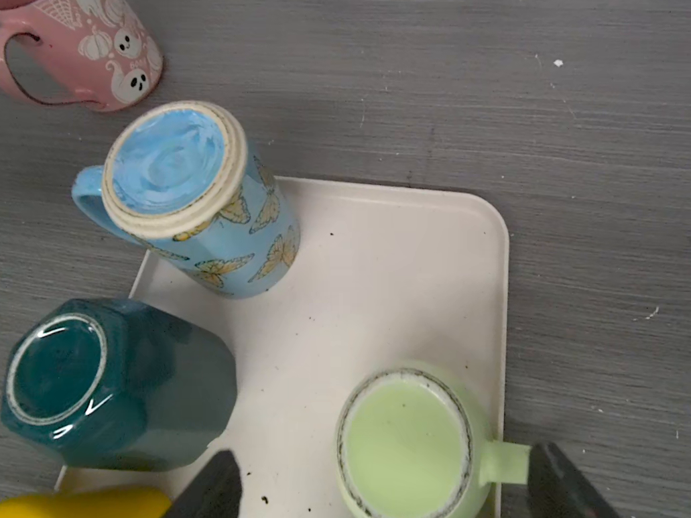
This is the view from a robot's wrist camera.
Question: If the pink ghost mug at (83, 7) and the light green mug at (423, 462) are sorted by x with reverse=False, which ends up last, the light green mug at (423, 462) or the pink ghost mug at (83, 7)?
Answer: the light green mug

Question: If the wrist rolled 180 degrees so the camera is upside down, would the pink ghost mug at (83, 7) show up to the right or left of the light green mug at (423, 462)?
Answer: right

Question: If the robot collected items in top-down order as shown in the photo, which of the light green mug at (423, 462) or the pink ghost mug at (83, 7) would be collected earlier?
Answer: the pink ghost mug

